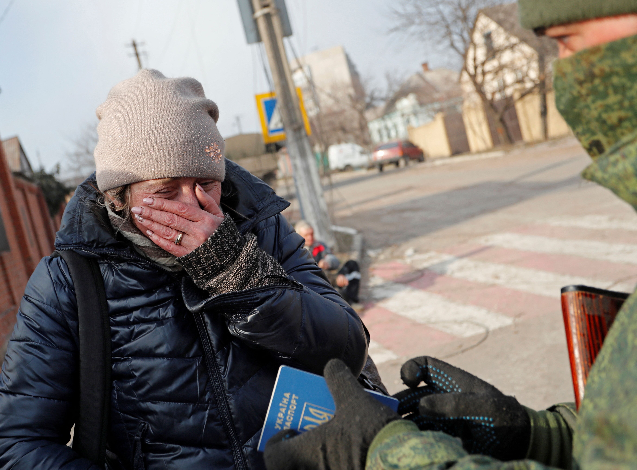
The range from the camera to the jacket collar at (105, 239) is 1.122 m.
A string stretched from the striped scarf at (143, 242) to the quilted jacket sleeve at (299, 310) would measure 0.270 m.
From where the picture was taken, the grey knitted sweater cuff at (230, 262) is about 1.082 m away.
Behind point (625, 394), at a greater camera distance, sits point (25, 342), by 0.330 m.
Seen from the camera, the quilted jacket sleeve at (299, 310) lies at a depth of 1.099 m.
The striped scarf at (143, 242) is at a depth of 1.150 m.
